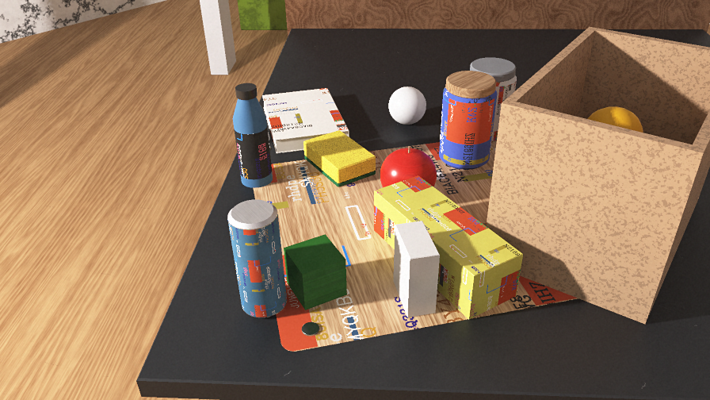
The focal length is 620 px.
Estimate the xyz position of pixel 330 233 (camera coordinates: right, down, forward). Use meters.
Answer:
(-0.034, 0.046, 0.844)

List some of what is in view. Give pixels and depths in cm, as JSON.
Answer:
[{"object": "can", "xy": [257, 257], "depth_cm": 65.8}, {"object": "ball", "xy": [407, 105], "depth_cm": 106.7}, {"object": "box", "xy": [459, 243], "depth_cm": 71.5}, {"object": "sponge", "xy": [339, 158], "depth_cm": 94.9}]

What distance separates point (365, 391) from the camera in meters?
0.631

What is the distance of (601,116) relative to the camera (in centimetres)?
73.4

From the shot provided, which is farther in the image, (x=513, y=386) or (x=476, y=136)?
(x=476, y=136)

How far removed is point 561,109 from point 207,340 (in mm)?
547

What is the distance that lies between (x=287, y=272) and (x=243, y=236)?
0.398 ft

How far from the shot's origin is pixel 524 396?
2.036ft

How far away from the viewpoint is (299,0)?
1524 mm

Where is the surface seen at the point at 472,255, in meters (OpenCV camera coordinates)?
(0.133, 0.063, 0.695)

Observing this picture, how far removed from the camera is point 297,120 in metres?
1.077

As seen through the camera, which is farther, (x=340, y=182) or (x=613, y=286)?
(x=340, y=182)

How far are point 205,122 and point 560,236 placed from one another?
86.78 inches

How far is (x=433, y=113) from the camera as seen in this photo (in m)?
1.149

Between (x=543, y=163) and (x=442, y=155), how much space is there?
0.320m

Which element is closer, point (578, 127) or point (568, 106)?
point (578, 127)

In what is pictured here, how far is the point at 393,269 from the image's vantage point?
779mm

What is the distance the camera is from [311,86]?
1.259 metres
